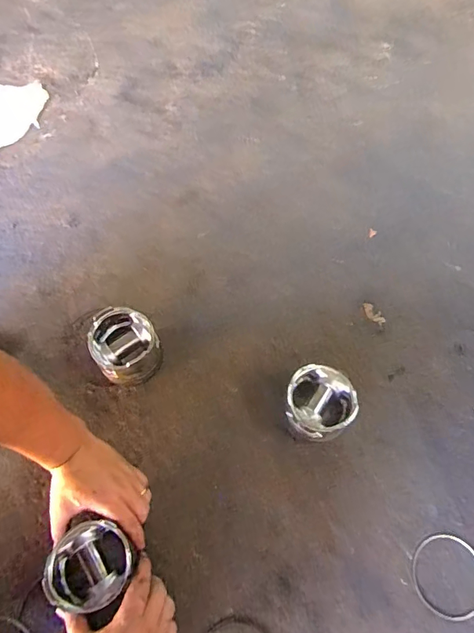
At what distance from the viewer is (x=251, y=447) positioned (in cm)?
65.8

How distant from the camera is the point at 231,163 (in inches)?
34.78

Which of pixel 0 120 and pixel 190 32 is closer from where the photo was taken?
pixel 0 120

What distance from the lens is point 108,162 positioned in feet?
2.883

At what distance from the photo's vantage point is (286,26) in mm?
1080

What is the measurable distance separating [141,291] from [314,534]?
0.451 m

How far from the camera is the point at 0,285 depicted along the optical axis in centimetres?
75.1

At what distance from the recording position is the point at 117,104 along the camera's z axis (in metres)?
0.950

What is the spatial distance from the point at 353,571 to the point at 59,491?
386 millimetres

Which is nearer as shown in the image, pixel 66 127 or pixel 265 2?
pixel 66 127

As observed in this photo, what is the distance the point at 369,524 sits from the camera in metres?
0.609

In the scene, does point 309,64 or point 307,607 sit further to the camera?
point 309,64

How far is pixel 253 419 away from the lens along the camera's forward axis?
674 millimetres

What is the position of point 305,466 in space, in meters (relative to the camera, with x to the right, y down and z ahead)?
(0.098, 0.215, 0.644)

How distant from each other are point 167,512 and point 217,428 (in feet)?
0.433

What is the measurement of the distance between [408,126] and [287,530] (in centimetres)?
81.9

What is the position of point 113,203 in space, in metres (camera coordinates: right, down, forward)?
(-0.228, -0.208, 0.835)

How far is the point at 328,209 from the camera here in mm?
842

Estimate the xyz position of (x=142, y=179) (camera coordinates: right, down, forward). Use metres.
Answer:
(-0.178, -0.259, 0.857)

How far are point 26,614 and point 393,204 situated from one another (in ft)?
2.790

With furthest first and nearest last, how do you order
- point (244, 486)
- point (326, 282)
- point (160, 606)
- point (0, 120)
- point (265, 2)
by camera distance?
point (265, 2) > point (0, 120) > point (326, 282) > point (244, 486) > point (160, 606)

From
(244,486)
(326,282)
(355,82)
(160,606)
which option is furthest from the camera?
(355,82)

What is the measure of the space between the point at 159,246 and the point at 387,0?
0.904 meters
